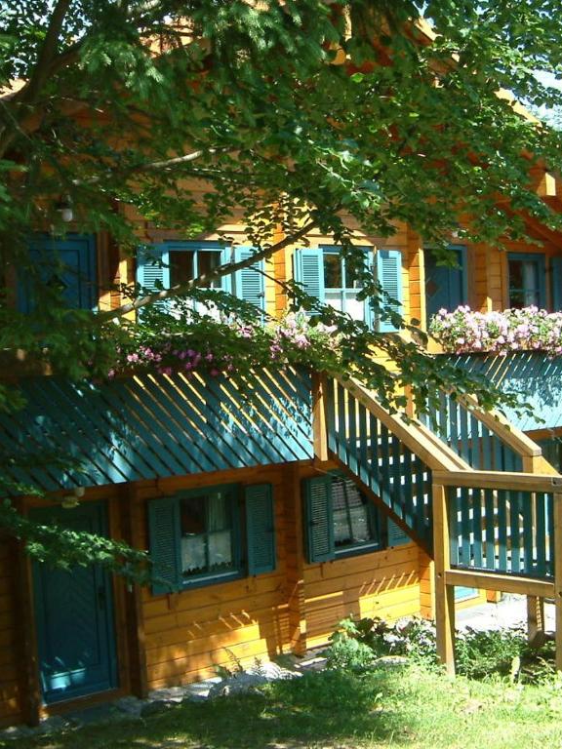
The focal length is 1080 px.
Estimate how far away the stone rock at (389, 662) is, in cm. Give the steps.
Opposite edges: (373, 662), (408, 662)
Physical size ≈ 36.0 cm
Size in the image = 408 - 373 = 35 px
Distance from the camera = focal length * physical size / size in the image = 1080 * 36.0 / 35 = 1110.9 cm
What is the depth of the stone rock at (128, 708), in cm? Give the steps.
Opposite edges: (115, 709), (146, 703)
Physical size ≈ 35.0 cm
Size in the image = sqrt((146 - 115)^2 + (709 - 703)^2) = 32 px
Distance from the camera = focal length * physical size / size in the image = 1080 * 35.0 / 32 = 1181.2 cm
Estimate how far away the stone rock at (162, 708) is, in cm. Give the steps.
Opposite edges: (140, 714), (179, 703)
Physical size ≈ 39.8 cm
Size in the image = sqrt((179 - 140)^2 + (714 - 703)^2) = 41 px
Distance from the camera = focal length * physical size / size in the image = 1080 * 39.8 / 41 = 1048.4 cm
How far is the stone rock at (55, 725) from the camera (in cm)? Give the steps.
Opposite edges: (39, 724), (70, 720)
Physical size ≈ 31.8 cm
Size in the image = sqrt((70 - 39)^2 + (724 - 720)^2) = 31 px
Distance from the camera = focal length * physical size / size in the image = 1080 * 31.8 / 31 = 1107.9 cm
